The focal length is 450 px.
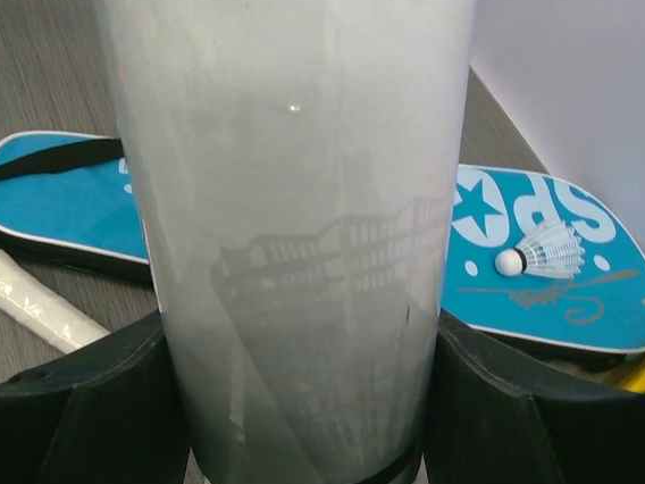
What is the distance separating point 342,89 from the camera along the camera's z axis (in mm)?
61

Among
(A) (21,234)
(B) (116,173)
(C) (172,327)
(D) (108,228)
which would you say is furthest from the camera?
(B) (116,173)

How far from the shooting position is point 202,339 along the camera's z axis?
0.266 feet

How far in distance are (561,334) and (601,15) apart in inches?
15.94

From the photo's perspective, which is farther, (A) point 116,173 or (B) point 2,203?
(A) point 116,173

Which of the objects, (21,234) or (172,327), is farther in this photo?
(21,234)

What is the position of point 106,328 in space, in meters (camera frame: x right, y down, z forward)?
(-0.147, 0.059, 0.297)

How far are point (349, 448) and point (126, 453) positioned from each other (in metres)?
0.043

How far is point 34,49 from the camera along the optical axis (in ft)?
1.273

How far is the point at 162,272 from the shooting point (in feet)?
0.260

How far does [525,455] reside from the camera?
64 mm

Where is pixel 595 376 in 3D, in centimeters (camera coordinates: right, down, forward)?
(27.8, 13.7, 45.2)

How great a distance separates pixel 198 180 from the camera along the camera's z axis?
6.5 centimetres

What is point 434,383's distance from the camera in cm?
10.9

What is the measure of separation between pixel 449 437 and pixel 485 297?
350mm

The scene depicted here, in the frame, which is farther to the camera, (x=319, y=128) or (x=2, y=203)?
(x=2, y=203)

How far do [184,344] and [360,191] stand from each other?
0.047m

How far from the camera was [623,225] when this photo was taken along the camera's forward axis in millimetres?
581

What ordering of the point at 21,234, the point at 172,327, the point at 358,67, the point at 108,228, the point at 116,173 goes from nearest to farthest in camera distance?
the point at 358,67
the point at 172,327
the point at 21,234
the point at 108,228
the point at 116,173

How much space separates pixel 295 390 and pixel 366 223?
3.4 centimetres

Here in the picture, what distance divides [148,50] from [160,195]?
0.070ft

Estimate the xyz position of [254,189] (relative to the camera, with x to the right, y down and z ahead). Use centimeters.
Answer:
(-1.0, -0.8, 6.5)

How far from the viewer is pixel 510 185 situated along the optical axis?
1.736 feet
